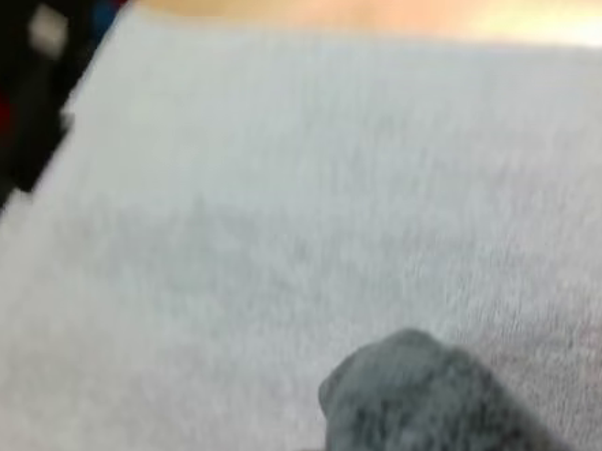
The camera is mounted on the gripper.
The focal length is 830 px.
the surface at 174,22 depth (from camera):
63.9 centimeters
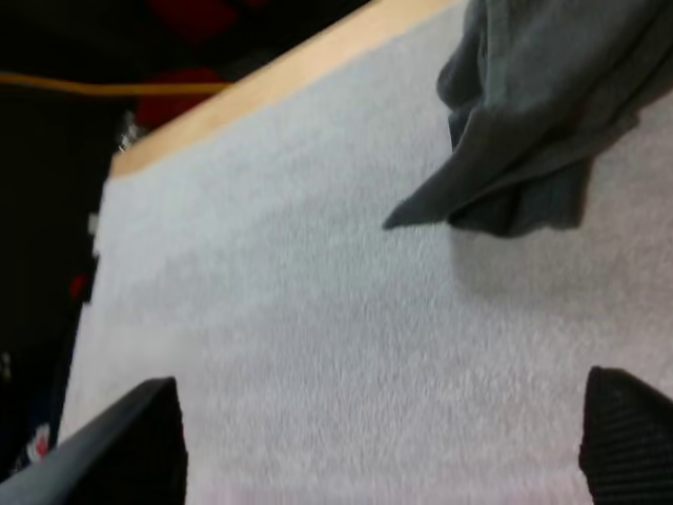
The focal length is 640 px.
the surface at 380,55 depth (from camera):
58.7 centimeters
